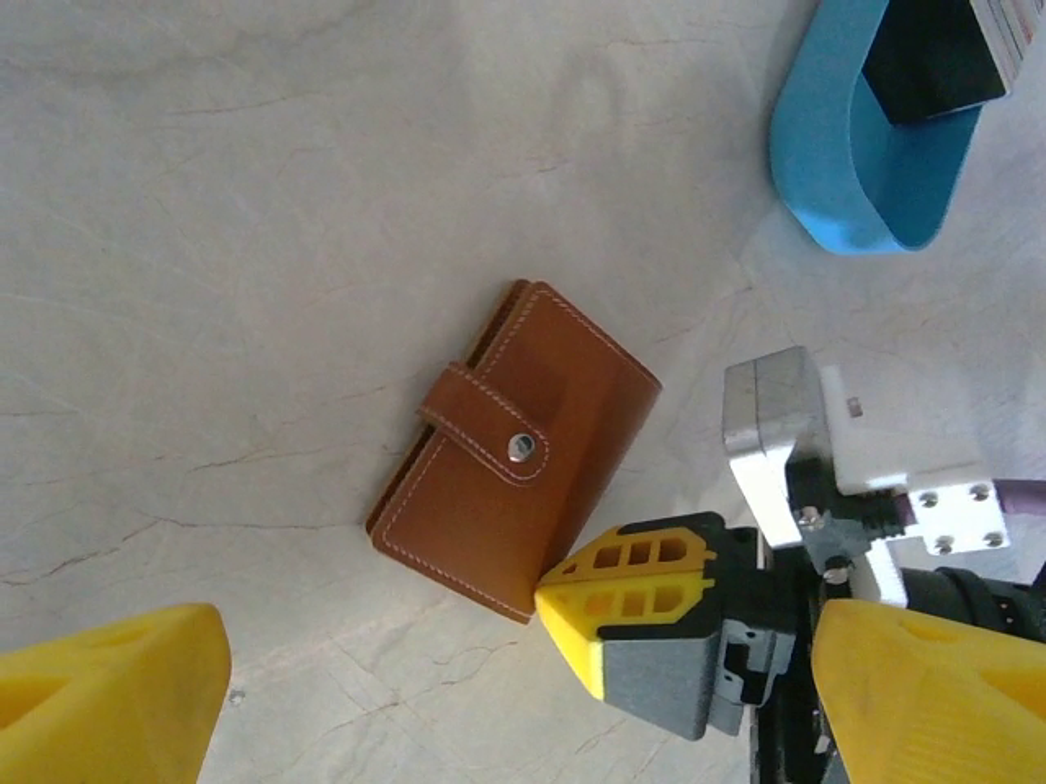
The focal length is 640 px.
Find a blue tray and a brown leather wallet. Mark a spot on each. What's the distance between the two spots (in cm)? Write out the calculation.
Blue tray: at (837, 142), depth: about 26.9 cm
Brown leather wallet: at (531, 420), depth: about 22.0 cm
Offset across the image: about 17.4 cm
Depth offset = 26.9 - 22.0 = 4.9 cm
Distance = sqrt(offset across the image^2 + depth offset^2) = sqrt(17.4^2 + 4.9^2) = 18.1 cm
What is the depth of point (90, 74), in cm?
16.0
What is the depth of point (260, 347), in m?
0.189
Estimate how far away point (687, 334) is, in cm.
28.7
